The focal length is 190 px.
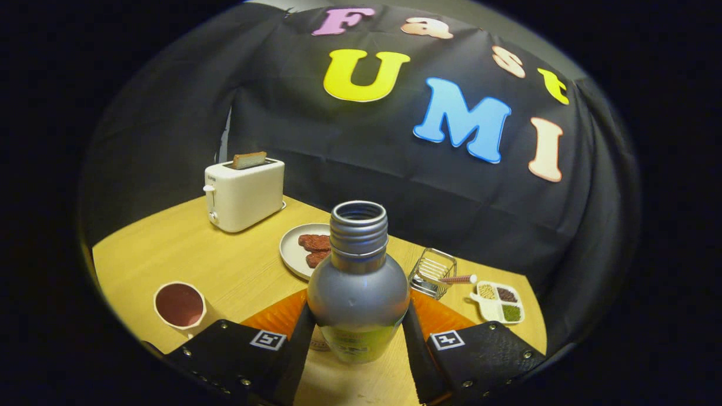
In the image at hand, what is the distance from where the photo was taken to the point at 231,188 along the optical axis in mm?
366

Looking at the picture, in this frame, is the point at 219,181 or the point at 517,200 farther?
the point at 517,200

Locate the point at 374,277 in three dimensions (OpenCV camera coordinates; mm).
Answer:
(7, 43, 91)

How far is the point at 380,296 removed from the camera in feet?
0.287

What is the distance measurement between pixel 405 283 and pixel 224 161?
1.066 metres

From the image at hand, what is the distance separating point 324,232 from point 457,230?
1.493 ft

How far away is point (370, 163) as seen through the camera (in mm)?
630

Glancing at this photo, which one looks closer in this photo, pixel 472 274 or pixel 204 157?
pixel 472 274

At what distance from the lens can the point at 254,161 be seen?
1.486 ft

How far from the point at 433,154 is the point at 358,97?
338 mm

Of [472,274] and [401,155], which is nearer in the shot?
[472,274]

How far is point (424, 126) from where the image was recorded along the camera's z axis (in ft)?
1.816

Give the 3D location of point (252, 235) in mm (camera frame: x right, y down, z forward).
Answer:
(-264, 88, 409)

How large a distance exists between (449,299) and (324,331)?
1.106 feet

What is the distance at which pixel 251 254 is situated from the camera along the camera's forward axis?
0.346 m

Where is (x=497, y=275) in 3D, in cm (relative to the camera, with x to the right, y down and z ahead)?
(41.8, 24.5, 43.8)

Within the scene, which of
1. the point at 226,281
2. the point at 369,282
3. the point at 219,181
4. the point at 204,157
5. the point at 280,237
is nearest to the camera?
the point at 369,282

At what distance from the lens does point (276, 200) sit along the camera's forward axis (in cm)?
52.4

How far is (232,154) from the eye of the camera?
2.560ft

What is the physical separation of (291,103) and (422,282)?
0.805 m

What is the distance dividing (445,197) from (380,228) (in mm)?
581

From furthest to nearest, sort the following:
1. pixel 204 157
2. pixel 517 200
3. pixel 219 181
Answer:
pixel 204 157 → pixel 517 200 → pixel 219 181

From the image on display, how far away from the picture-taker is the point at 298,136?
66.7 centimetres
